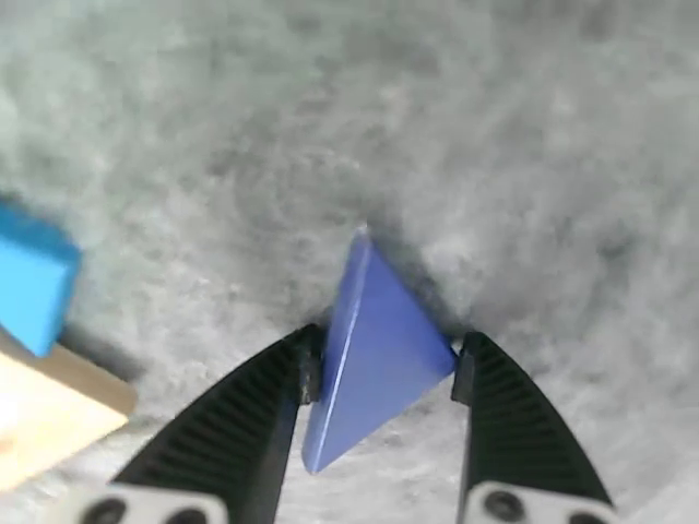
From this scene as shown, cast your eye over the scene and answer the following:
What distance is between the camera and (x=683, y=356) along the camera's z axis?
0.12 metres

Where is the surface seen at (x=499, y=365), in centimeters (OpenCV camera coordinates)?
(3.3, 2.3, 10.5)

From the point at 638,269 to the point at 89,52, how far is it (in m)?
0.11

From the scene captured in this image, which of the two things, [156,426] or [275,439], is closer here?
[275,439]

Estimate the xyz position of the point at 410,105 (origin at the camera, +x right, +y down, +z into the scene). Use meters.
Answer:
(0.010, -0.024, 0.079)

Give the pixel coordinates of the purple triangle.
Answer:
(377, 349)

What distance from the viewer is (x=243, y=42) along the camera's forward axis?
2.82 inches

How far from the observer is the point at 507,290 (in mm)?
107

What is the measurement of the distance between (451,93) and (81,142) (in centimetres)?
6.0

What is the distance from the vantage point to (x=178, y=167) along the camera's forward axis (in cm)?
8.4

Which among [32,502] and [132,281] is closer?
[132,281]

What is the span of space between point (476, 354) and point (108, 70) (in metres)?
0.09

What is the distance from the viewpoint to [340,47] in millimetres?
73

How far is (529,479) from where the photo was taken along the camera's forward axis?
7.8 cm

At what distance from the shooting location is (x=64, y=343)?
115mm

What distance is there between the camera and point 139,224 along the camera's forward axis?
9.2 centimetres

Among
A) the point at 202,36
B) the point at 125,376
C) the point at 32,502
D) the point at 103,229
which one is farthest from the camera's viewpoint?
the point at 32,502
